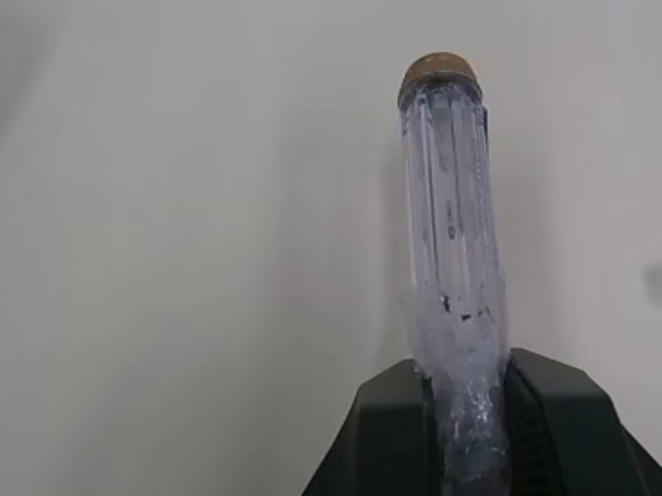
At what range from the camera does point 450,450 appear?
0.081 meters

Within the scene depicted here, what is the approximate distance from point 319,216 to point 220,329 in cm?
3.2

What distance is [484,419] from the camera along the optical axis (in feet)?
0.270

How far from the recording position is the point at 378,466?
67mm

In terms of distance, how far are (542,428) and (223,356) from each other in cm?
7.8

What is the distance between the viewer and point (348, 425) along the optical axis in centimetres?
7.6

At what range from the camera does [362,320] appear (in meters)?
0.138

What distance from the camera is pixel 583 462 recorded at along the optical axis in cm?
6.4

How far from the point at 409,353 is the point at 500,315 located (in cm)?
4.1

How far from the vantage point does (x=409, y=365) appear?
3.66 inches

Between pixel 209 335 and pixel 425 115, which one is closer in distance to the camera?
pixel 425 115

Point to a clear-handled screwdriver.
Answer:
(448, 221)

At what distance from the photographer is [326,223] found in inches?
5.93

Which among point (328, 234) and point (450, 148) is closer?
point (450, 148)

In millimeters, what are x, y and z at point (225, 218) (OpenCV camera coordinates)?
(-22, -6, 152)

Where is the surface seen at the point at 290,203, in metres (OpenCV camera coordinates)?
(-0.008, -0.009, 0.153)

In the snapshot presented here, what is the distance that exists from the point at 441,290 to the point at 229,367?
5.5 centimetres

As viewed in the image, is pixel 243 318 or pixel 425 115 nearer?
pixel 425 115
